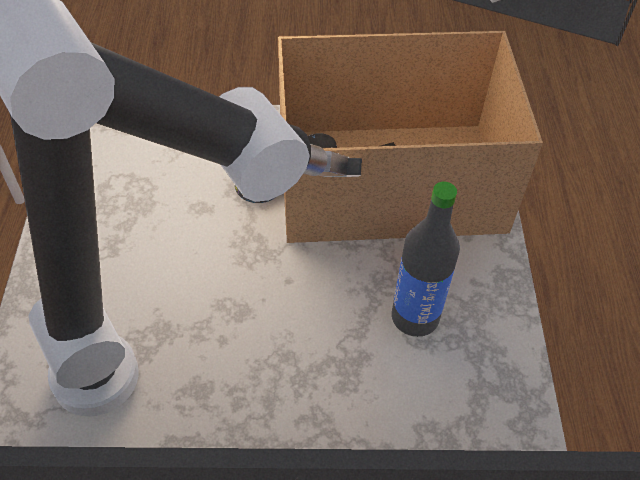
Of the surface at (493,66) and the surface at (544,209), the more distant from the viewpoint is the surface at (544,209).
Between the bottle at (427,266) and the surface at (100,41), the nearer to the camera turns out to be the bottle at (427,266).
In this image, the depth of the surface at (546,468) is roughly 2.5 ft.
